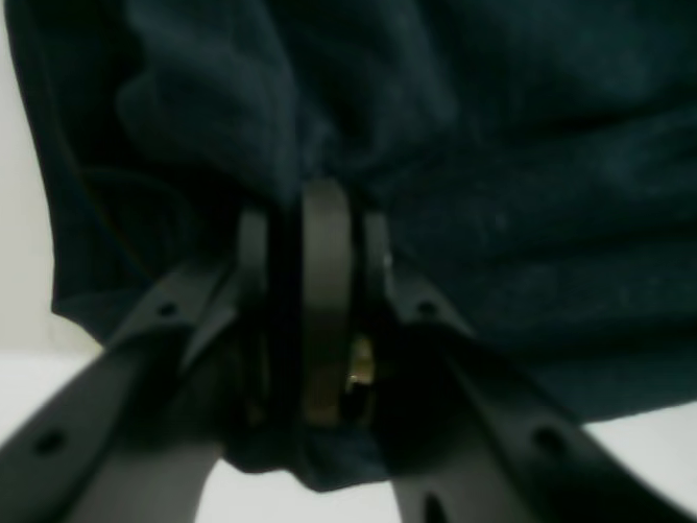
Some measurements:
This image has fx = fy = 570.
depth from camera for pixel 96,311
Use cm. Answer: About 15.0 cm.
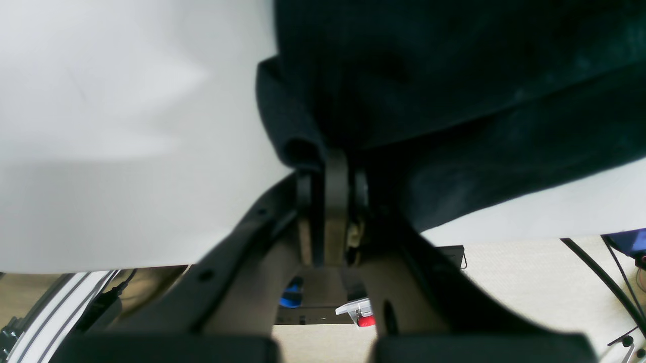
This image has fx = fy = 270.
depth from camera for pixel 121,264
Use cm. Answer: About 17.8 cm.
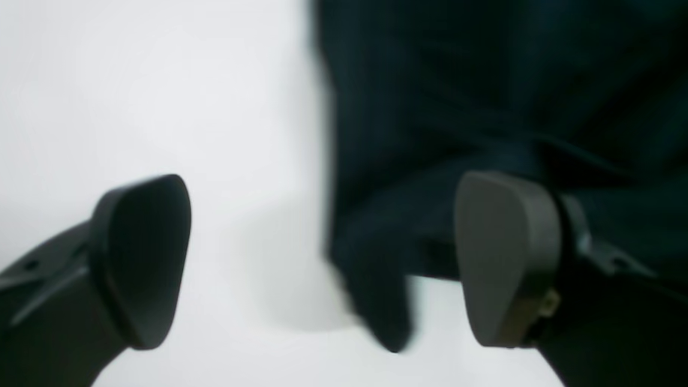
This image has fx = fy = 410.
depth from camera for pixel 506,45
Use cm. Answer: About 22.2 cm.
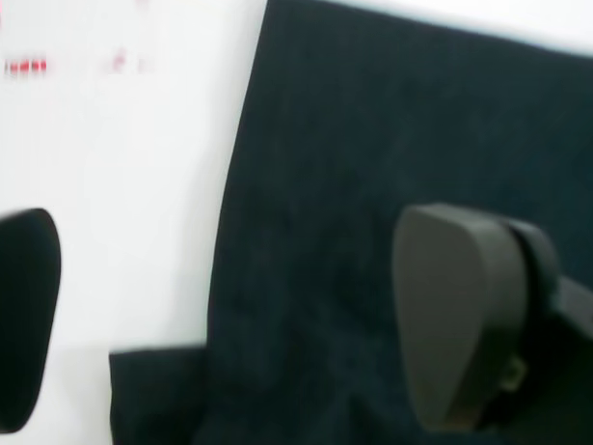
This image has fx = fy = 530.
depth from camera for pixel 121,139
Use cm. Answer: About 24.6 cm.
